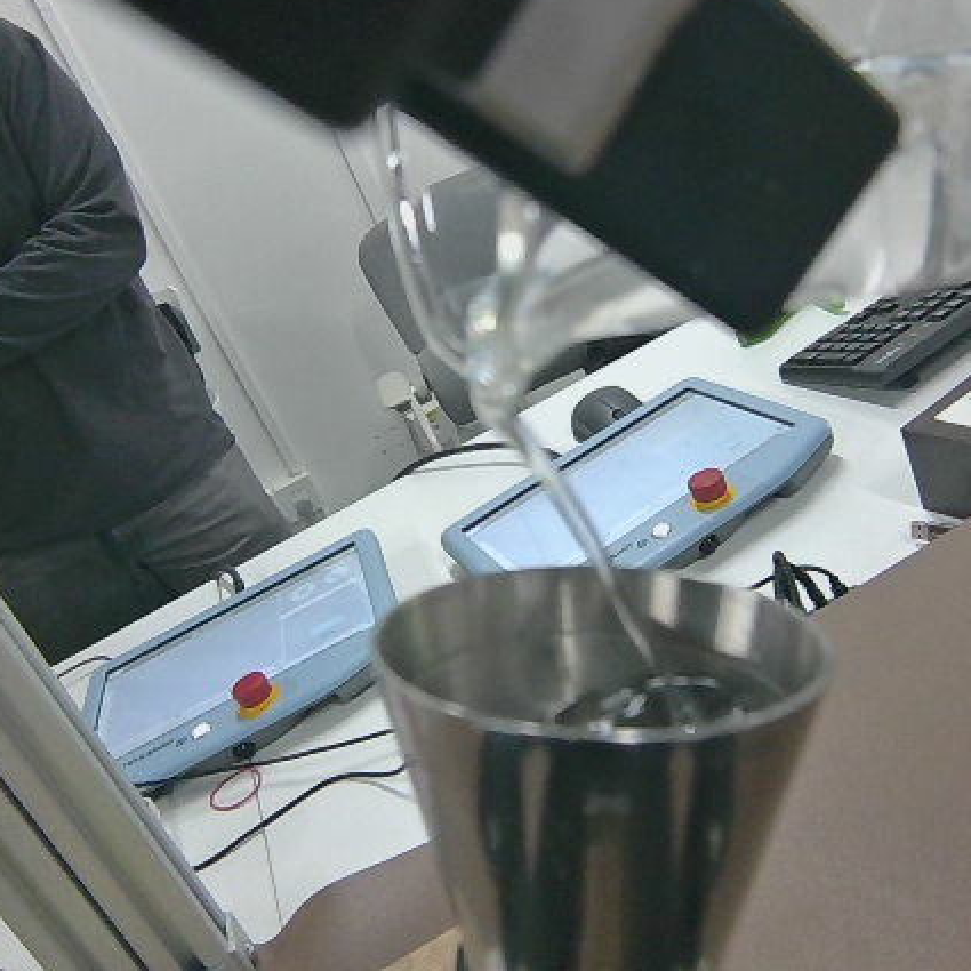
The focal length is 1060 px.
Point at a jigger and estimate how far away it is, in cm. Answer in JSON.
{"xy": [599, 823], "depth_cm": 17.5}
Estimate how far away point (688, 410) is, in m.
0.982
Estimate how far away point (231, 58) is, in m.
0.068
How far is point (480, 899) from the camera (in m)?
0.205
